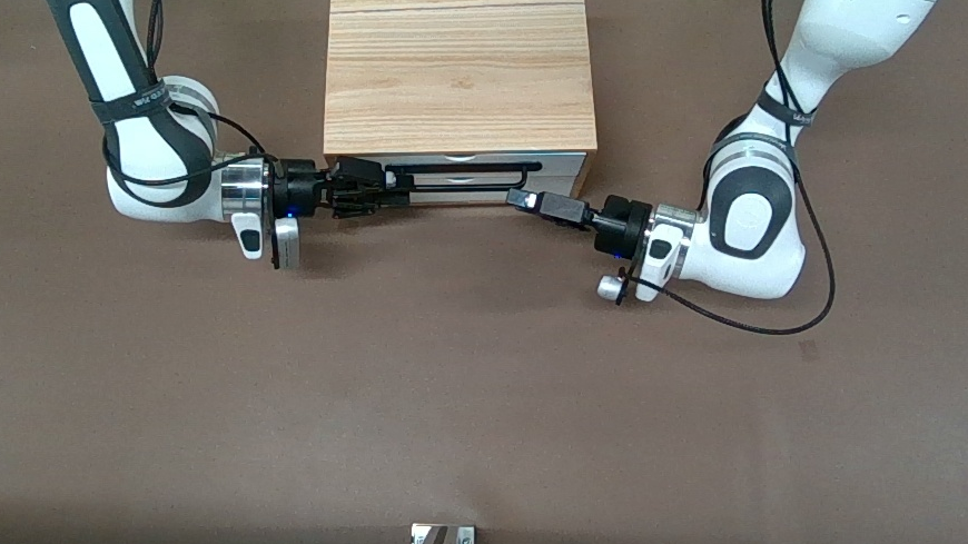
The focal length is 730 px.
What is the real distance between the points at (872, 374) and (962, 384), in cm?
12.6
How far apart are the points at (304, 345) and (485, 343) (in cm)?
26.3
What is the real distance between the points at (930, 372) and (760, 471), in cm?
29.5
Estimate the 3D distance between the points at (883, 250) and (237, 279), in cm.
97.4
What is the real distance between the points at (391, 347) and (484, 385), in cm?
14.5
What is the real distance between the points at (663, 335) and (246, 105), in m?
0.74
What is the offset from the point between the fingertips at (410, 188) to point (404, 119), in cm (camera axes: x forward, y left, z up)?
-3.1, 0.5, 8.8
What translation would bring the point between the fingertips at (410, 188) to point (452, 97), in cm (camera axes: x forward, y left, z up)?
-2.4, -5.6, 11.7
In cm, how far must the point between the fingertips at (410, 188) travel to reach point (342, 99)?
14.5
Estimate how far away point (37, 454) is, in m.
1.00
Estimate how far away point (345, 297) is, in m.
1.07
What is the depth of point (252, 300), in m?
1.07
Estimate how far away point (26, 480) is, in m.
0.99
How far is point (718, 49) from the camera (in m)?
1.20
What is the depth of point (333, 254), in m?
1.10
